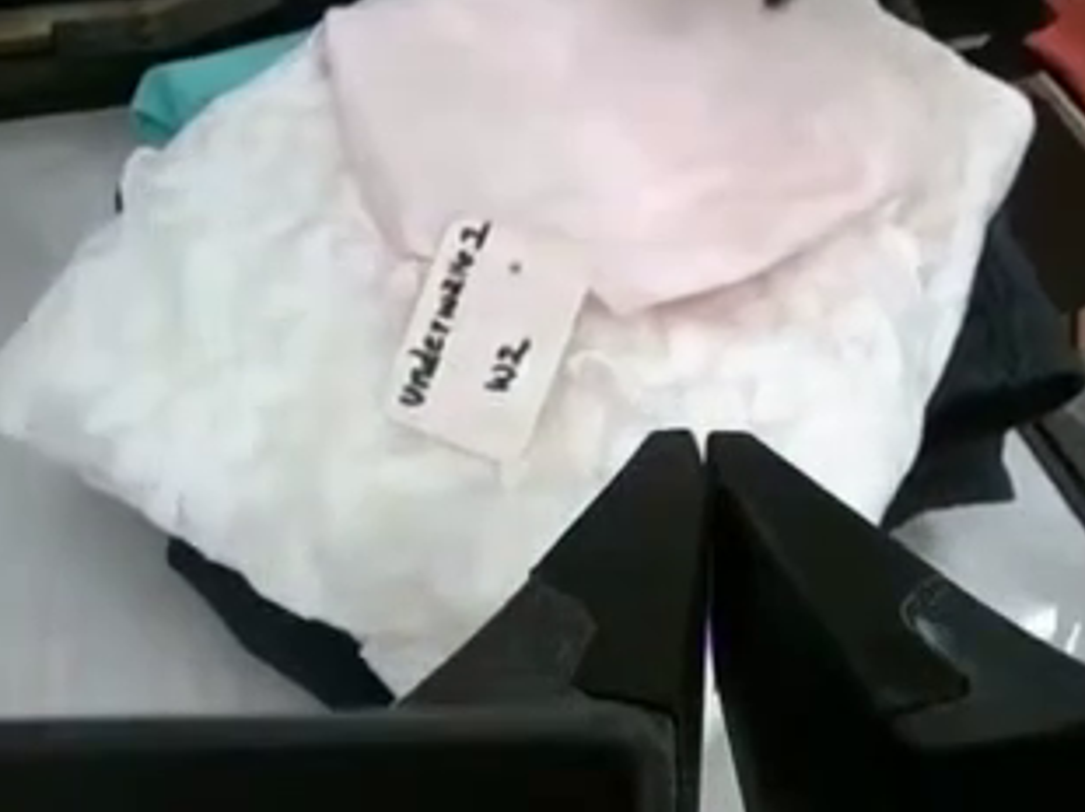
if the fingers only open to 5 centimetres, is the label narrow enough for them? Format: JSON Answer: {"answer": true}
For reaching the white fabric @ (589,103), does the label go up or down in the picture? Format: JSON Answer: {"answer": "up"}
